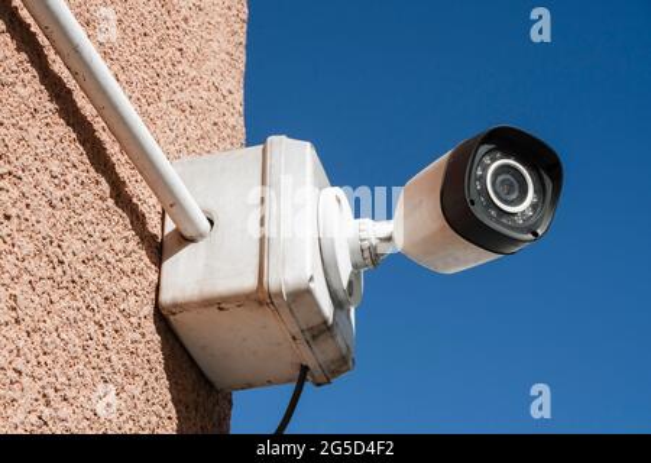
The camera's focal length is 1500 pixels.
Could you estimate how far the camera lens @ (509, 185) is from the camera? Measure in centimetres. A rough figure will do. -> 89 cm.
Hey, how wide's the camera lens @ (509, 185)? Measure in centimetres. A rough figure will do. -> 3 cm.
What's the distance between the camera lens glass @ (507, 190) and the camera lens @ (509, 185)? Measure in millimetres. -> 5 mm.
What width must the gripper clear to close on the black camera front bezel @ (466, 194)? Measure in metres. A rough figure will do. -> 0.07 m.
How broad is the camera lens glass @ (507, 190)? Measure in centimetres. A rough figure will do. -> 5 cm.
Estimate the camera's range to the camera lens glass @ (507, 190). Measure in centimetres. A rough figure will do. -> 88 cm.
